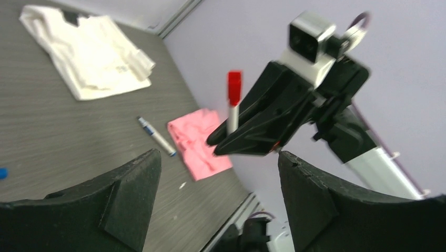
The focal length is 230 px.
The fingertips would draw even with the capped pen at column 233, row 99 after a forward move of 6.1cm.
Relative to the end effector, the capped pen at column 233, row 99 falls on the right.
